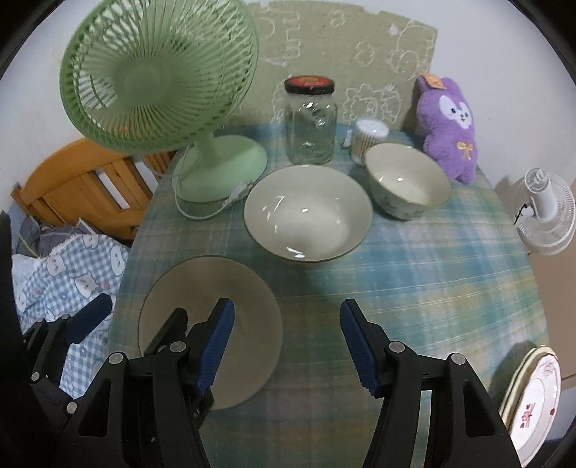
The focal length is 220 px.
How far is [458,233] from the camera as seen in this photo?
0.268 metres

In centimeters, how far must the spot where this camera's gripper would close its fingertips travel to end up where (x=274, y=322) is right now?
3.4

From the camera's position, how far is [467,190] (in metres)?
0.317

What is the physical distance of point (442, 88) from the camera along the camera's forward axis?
0.255 m

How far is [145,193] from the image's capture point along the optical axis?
0.528 metres

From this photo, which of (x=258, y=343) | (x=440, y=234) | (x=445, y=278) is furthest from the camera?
(x=440, y=234)

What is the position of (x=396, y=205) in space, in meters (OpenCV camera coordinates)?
(0.129, -0.048, 0.233)

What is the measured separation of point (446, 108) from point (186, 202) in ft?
1.590

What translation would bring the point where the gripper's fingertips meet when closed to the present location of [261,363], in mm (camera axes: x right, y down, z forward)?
(-19, 47, 14)

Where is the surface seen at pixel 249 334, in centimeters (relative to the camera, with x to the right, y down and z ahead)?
(-2.9, 7.0, 16.5)

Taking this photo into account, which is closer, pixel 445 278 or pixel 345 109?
pixel 445 278

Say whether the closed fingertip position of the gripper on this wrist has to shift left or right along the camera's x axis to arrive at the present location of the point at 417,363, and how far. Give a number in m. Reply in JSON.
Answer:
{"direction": "right", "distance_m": 0.044}

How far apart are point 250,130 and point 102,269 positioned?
0.623 m

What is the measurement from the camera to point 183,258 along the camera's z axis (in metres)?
0.270

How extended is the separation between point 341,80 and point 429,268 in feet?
1.190

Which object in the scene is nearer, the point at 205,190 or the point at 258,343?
the point at 258,343

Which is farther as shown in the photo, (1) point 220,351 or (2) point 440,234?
(2) point 440,234

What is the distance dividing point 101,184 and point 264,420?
0.730 m

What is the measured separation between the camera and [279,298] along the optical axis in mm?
237

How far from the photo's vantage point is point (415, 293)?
8.98 inches

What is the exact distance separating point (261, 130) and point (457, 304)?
0.457 m

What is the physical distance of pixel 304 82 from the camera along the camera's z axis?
0.802ft

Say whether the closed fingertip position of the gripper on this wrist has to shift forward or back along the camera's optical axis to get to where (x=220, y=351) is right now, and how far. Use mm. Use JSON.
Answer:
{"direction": "back", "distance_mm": 42}

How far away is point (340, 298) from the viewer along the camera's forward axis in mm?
233

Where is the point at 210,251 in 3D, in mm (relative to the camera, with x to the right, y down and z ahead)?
(-98, 6, 274)

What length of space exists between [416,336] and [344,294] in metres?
0.100

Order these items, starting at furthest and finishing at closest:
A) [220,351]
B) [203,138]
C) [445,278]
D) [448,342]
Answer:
1. [203,138]
2. [445,278]
3. [448,342]
4. [220,351]
